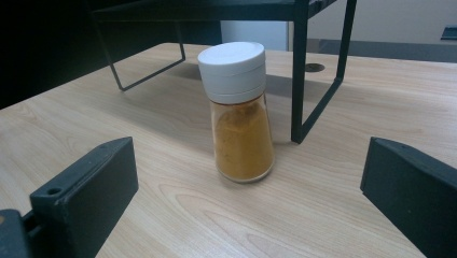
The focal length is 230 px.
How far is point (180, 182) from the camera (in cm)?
29.7
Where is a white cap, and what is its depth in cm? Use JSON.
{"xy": [231, 61], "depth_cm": 19.8}
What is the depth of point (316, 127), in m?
0.351
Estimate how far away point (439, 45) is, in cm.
128.3
